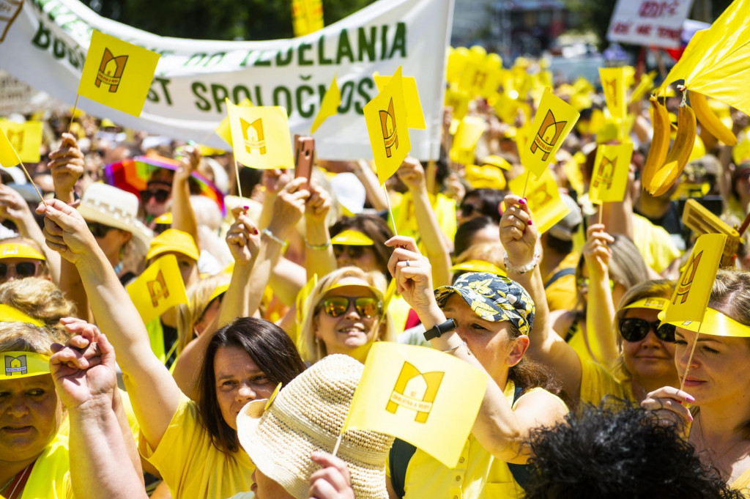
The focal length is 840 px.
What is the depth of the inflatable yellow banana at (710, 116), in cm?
316.0
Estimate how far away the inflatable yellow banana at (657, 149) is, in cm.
309.6
